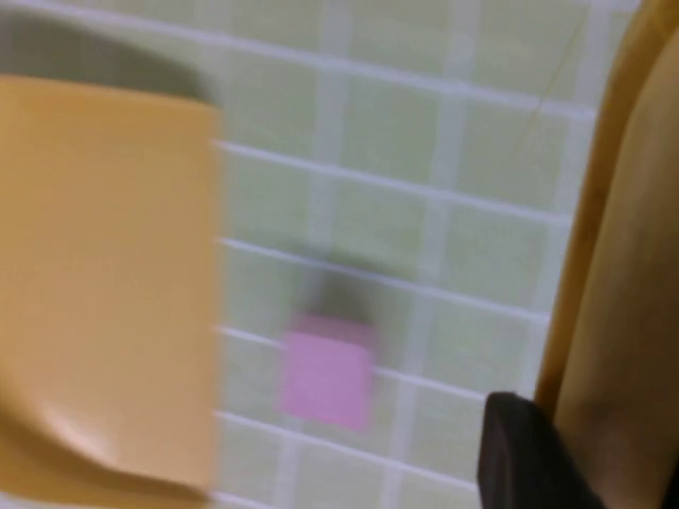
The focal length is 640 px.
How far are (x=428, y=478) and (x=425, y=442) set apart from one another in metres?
0.017

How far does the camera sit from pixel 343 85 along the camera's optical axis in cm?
25.5

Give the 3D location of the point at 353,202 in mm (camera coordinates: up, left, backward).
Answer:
(28, -7, -267)

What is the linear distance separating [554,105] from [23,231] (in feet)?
0.755

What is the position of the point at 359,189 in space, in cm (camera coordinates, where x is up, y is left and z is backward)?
(3.3, -0.9, -26.6)

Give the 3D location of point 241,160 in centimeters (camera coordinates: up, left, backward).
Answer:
(4.5, 4.0, -26.8)

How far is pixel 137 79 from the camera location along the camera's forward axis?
264 mm

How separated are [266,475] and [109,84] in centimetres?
18.7

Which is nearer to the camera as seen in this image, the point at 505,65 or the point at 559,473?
the point at 559,473

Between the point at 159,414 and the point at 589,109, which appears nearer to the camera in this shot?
the point at 589,109

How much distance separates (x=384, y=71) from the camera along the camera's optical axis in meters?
0.252

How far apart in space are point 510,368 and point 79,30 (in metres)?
0.226

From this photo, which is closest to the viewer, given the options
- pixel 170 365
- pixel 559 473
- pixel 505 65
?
pixel 559 473

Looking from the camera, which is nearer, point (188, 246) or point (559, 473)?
point (559, 473)

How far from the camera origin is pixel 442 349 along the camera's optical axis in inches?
10.93

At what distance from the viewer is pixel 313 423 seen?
0.294m

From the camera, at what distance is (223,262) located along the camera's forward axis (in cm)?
28.1

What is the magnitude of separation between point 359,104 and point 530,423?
18.1 centimetres

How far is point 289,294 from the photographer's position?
0.920 feet

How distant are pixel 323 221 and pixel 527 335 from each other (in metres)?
0.099

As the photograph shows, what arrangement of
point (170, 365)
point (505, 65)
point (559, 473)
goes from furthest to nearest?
point (170, 365), point (505, 65), point (559, 473)

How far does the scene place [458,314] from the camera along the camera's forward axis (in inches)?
10.76

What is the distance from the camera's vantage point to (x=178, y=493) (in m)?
0.310
